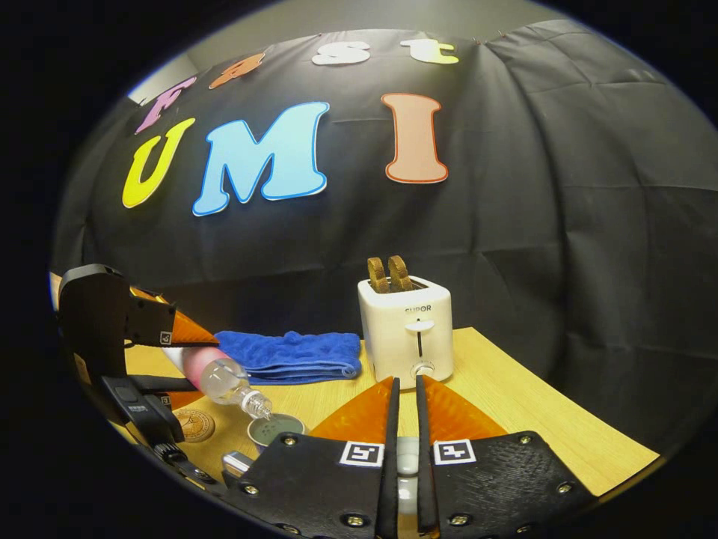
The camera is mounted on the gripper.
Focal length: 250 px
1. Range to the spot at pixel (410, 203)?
Approximately 0.524 m.
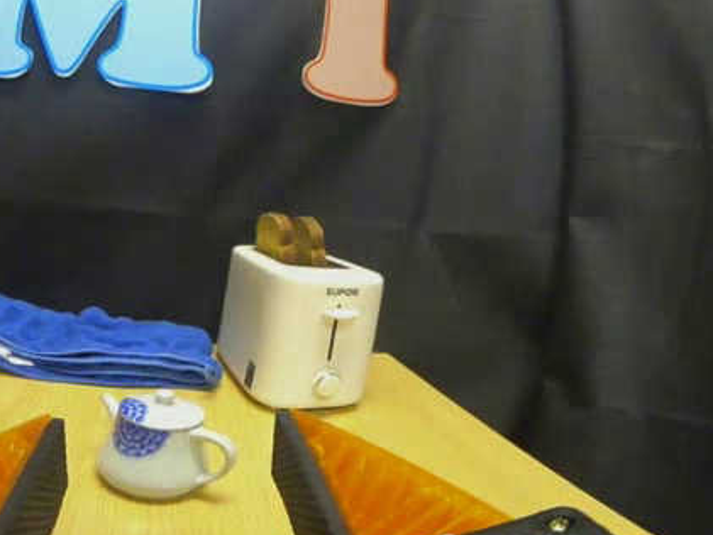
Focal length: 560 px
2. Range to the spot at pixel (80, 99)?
Approximately 0.584 m.
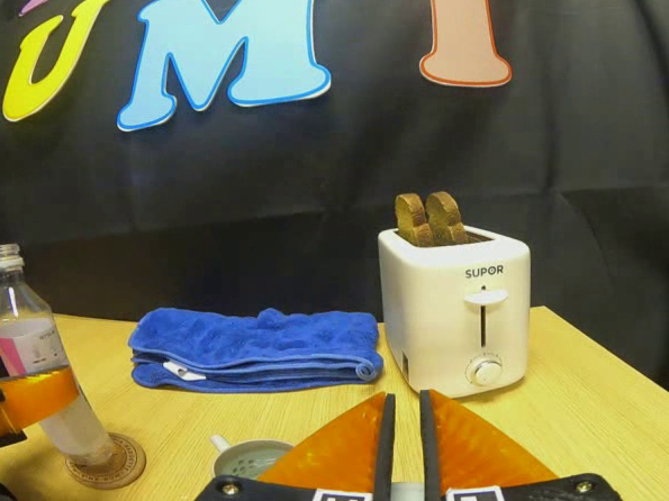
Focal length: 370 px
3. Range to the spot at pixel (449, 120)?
Approximately 0.483 m.
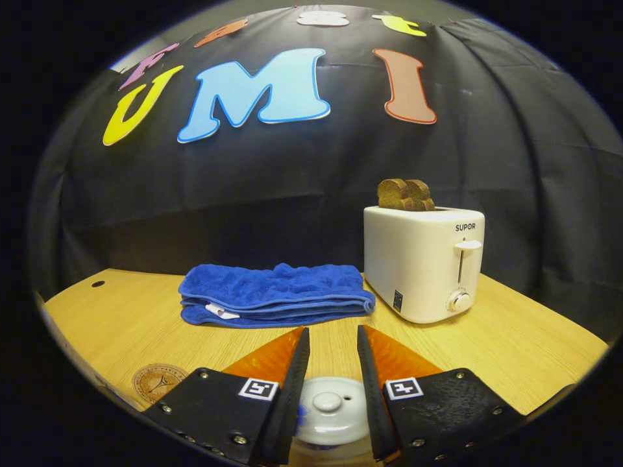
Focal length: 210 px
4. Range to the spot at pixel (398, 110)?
Approximately 0.386 m.
